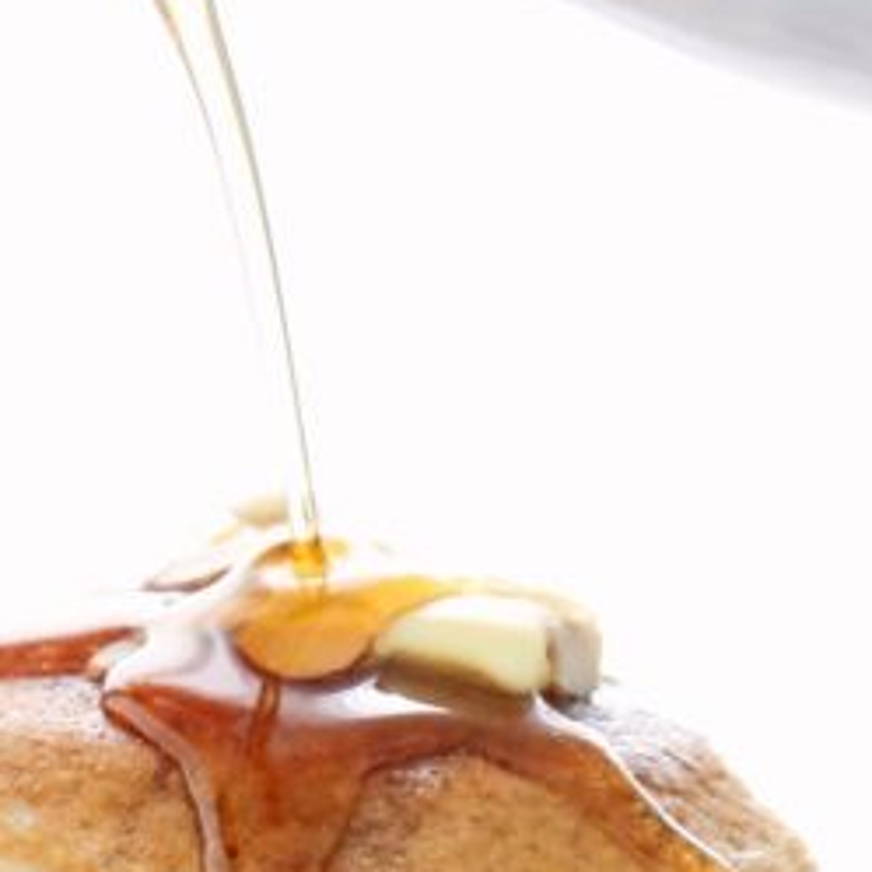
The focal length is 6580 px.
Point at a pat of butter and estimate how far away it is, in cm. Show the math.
Location: (499, 639)
Edge pixels: (386, 628), (600, 653)
Apparent size = √((600 - 386)² + (653 - 628)²) = 215 px
Actual size ≈ 1.8 cm
Distance from the camera = focal length · actual size / apparent size = 6580 · 1.8 / 215 = 55.1 cm
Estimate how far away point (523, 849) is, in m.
0.538
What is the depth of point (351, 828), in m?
0.538
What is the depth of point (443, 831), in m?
0.538
